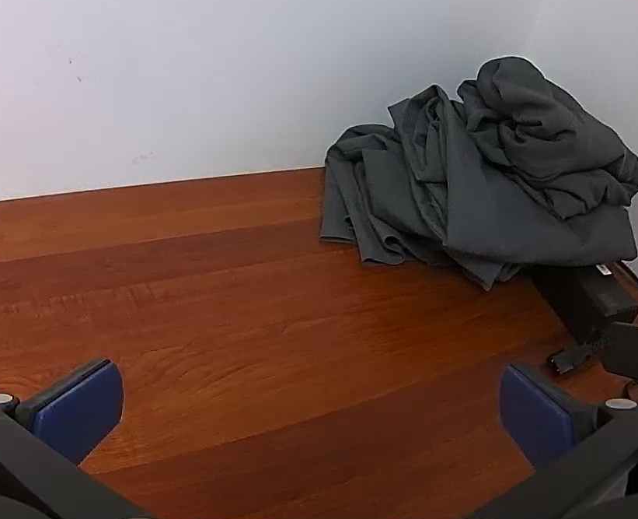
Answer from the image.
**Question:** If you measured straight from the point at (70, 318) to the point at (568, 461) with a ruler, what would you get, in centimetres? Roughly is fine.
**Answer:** 47 centimetres

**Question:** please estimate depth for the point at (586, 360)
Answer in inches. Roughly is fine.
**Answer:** 22 inches

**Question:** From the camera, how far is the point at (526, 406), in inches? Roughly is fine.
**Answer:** 5 inches

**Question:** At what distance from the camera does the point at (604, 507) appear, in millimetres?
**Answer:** 62 millimetres

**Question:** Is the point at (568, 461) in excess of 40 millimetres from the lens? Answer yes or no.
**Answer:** yes

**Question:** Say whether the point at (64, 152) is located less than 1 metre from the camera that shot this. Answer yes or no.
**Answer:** yes

